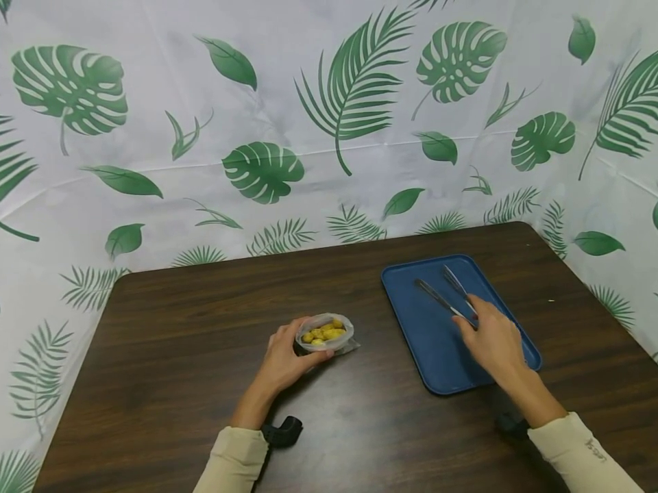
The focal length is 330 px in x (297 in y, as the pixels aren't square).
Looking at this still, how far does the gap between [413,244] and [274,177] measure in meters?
0.385

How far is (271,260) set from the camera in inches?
31.26

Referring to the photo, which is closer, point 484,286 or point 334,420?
point 334,420

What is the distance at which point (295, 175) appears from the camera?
2.162 ft

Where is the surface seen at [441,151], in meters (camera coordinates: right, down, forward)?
(0.234, -0.222, 0.665)

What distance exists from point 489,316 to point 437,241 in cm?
35.8

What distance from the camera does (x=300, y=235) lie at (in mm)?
778

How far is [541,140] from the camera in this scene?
683mm

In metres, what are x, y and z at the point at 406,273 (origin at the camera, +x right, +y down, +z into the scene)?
(0.170, 0.064, 0.699)

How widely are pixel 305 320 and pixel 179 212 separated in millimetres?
357

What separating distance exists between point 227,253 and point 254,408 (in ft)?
1.328

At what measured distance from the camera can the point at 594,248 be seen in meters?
0.632

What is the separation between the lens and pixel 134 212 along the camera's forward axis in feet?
2.232

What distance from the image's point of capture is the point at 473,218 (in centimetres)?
81.7

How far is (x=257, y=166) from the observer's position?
639 mm

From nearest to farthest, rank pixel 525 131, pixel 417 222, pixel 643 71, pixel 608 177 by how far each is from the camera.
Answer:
1. pixel 643 71
2. pixel 608 177
3. pixel 525 131
4. pixel 417 222

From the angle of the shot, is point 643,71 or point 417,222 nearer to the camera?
point 643,71

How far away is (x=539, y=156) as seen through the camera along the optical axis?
0.716 metres

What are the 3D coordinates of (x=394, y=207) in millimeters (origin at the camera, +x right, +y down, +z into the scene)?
(153, -102, 755)

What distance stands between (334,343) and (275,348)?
99 millimetres

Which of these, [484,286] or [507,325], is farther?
[484,286]

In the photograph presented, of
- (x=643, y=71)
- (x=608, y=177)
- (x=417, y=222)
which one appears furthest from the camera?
(x=417, y=222)

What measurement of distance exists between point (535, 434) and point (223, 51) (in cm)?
73.0
